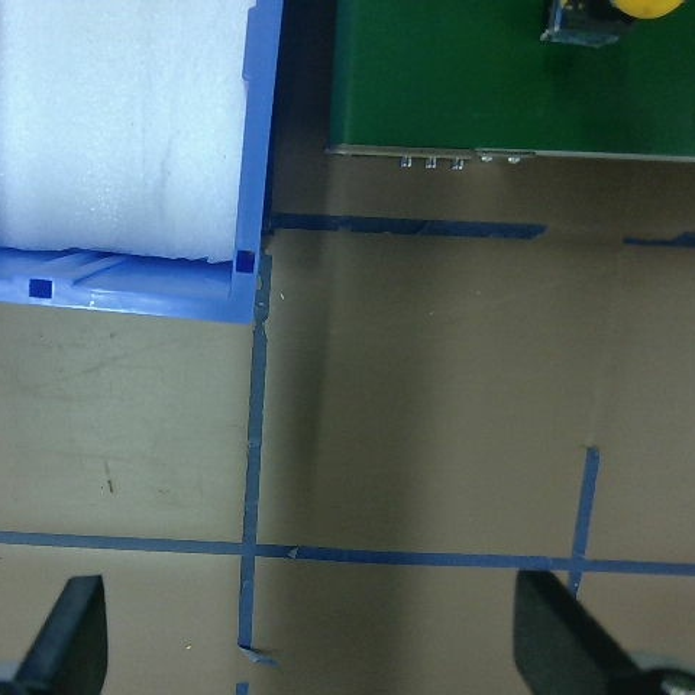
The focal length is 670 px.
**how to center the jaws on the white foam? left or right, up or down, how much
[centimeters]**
Jog 9.9 cm left and 17.6 cm up.

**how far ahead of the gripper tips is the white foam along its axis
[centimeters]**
Roughly 25.6 cm ahead of the tips.

